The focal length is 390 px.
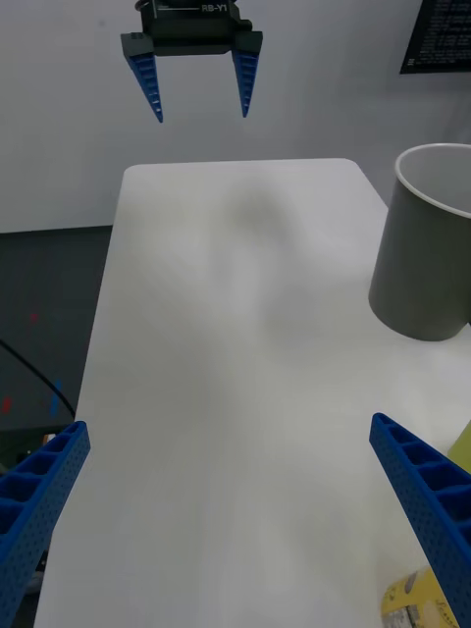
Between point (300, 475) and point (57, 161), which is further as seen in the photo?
point (57, 161)

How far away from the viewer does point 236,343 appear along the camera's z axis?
22.93 inches

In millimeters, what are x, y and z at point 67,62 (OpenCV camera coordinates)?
(-636, -989, 1475)

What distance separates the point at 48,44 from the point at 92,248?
840mm

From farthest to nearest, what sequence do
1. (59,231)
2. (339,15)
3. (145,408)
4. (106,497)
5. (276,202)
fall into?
(59,231) > (339,15) > (276,202) > (145,408) > (106,497)

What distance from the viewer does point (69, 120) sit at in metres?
1.63

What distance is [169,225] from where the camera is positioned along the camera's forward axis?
0.80 meters

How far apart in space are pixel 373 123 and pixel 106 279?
1.70 metres

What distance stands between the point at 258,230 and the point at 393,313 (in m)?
0.33

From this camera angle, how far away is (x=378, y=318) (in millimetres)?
629

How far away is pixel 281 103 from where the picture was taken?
170.2 centimetres

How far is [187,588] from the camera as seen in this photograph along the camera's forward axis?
1.206 feet

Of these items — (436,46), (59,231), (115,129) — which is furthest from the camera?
(59,231)

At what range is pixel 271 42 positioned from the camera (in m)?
1.52

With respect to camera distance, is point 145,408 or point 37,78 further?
point 37,78

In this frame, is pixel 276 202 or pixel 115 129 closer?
pixel 276 202

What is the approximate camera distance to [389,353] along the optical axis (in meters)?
0.58

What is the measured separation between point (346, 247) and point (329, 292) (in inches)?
5.65

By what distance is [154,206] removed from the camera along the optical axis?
33.22 inches

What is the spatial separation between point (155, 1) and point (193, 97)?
51.81 inches

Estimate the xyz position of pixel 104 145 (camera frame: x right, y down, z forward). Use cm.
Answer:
(-57.3, -77.6, 172.9)

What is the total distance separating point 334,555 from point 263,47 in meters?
1.75

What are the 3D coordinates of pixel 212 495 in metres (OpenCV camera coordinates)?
(-0.021, 0.198, 0.429)
